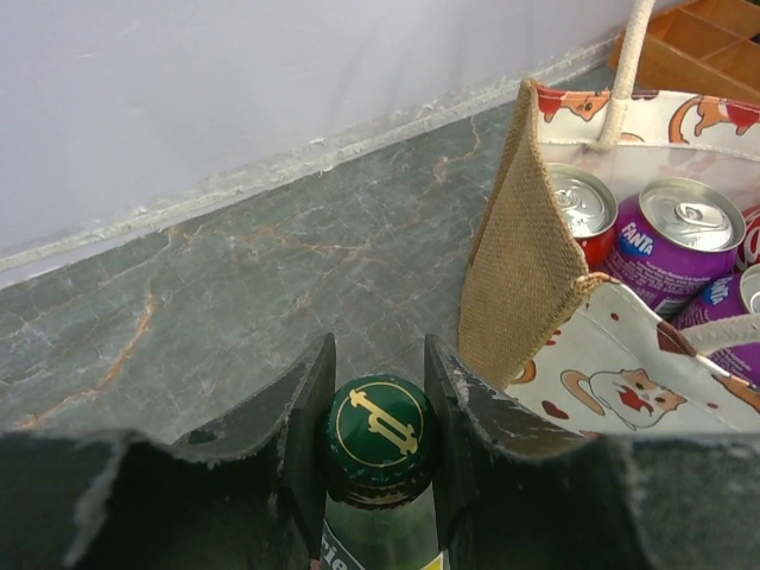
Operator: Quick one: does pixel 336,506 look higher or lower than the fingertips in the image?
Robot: Lower
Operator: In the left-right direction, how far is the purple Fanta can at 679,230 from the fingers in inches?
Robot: right: 5.9
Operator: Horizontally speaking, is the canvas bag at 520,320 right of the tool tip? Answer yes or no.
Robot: Yes
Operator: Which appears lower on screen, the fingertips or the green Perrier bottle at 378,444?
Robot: The green Perrier bottle at 378,444
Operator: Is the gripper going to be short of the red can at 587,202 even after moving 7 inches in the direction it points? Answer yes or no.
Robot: No
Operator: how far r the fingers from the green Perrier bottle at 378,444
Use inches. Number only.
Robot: 2.2
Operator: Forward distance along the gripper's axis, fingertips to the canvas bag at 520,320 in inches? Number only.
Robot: 1.9
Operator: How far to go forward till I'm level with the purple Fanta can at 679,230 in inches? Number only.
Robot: 3.4
